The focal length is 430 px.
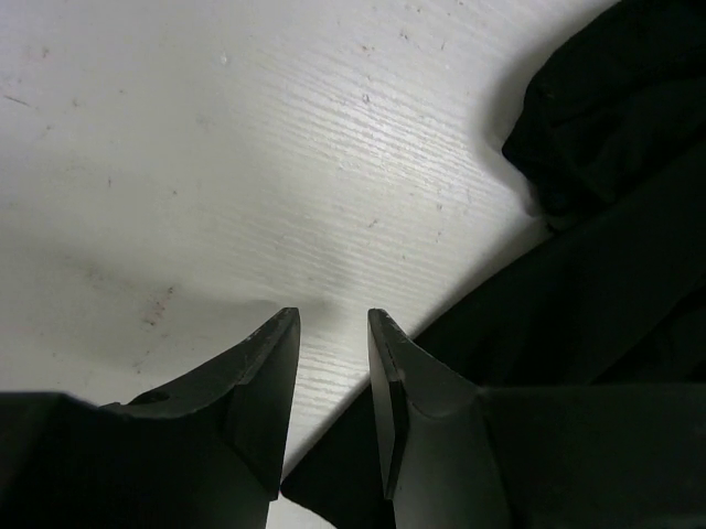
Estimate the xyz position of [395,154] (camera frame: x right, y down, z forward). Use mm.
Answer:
(19, -44, 163)

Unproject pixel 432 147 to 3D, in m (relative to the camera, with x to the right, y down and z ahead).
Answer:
(0.034, -0.048, 0.166)

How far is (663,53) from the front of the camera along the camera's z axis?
0.18 m

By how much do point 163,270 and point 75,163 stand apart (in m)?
0.04

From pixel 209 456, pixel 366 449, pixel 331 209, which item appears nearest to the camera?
pixel 209 456

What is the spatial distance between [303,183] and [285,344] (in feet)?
0.20

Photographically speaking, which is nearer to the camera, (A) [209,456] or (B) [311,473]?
(A) [209,456]

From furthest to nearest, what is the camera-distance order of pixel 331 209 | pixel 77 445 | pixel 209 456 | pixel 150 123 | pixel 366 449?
pixel 366 449 > pixel 331 209 > pixel 150 123 > pixel 209 456 > pixel 77 445

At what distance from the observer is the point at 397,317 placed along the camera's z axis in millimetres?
179

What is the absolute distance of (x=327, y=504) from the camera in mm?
183

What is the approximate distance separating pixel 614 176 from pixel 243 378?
176 mm

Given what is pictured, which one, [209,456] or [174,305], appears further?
[174,305]

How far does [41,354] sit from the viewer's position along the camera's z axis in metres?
0.14

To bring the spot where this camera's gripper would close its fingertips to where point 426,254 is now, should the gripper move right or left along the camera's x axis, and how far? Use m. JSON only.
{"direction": "right", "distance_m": 0.038}

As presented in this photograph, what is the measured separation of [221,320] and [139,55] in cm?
9.0

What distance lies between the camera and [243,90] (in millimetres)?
142

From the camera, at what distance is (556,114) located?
16.9cm

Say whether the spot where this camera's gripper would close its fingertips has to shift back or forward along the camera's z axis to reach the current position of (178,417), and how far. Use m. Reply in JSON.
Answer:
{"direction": "back", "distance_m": 0.096}

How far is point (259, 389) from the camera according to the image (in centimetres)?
9.5

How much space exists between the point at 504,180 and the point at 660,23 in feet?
0.29

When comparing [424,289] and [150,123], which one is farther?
[424,289]

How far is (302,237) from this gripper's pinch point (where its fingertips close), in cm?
3.2

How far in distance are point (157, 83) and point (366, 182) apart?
0.08 meters

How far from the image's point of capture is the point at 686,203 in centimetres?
19.4

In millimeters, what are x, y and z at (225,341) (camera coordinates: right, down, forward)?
(-44, 26, 159)

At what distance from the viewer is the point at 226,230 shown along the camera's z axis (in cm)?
15.0

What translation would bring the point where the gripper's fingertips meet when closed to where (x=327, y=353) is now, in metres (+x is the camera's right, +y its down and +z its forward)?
(-0.002, 0.017, 0.023)
